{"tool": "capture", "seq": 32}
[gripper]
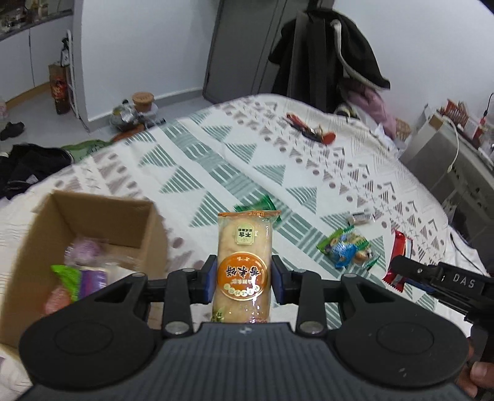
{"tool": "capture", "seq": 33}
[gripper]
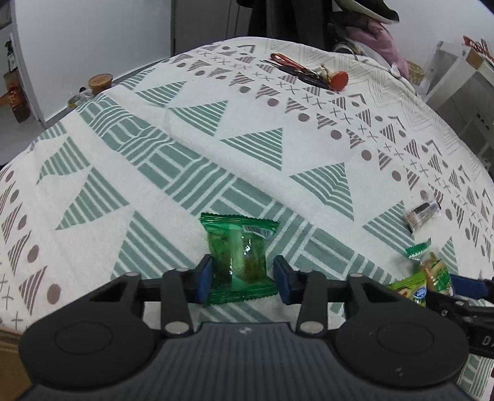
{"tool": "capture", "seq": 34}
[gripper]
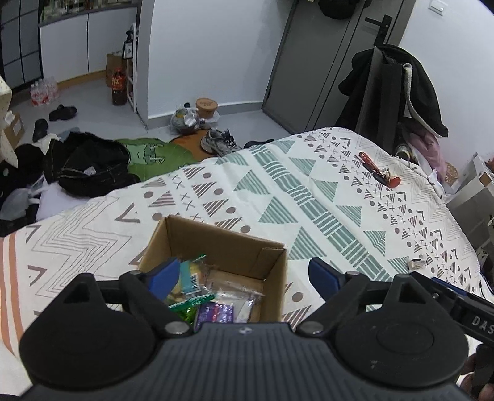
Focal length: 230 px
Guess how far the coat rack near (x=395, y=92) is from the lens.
0.579 meters.
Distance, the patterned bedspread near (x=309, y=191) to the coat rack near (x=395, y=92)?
0.515 meters.
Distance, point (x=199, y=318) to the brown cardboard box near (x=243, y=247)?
0.102 meters.
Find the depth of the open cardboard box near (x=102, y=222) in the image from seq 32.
0.245 meters.
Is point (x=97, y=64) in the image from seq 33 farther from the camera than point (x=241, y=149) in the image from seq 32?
Yes.
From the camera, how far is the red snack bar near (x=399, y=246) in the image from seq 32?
0.207 meters.
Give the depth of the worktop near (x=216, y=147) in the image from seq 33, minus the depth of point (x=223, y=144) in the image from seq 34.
-0.914 meters.
